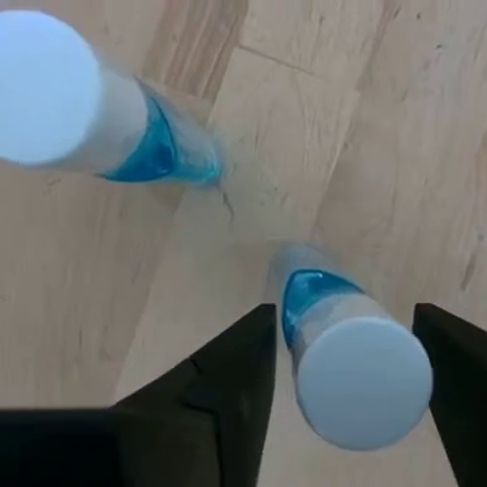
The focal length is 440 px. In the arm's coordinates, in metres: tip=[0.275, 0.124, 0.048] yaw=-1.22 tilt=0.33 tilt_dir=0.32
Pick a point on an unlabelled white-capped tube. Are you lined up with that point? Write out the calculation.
Unlabelled white-capped tube: at (357, 372)
Spot straight below the gripper: (344, 318)
Error right in the picture ≈ -0.003 m
Error up in the picture ≈ 0.001 m
Picture right, in the arm's axes = (cos(yaw), sin(yaw)) = (cos(-1.22), sin(-1.22)) = (0.344, -0.939)
Picture up, in the arm's axes = (-sin(yaw), cos(yaw)) = (0.939, 0.344)
Move = error right × picture right + error up × picture up = -0.003 × (0.344, -0.939) + 0.001 × (0.939, 0.344) = (0.000, 0.003) m
Goal = tip + move = (0.275, 0.124) + (0.000, 0.003) = (0.275, 0.127) m
Length of the move = √(0.000² + 0.003²) = 0.003 m
Lined up (within 0.02 m)? 0.003 < 0.02, so yes
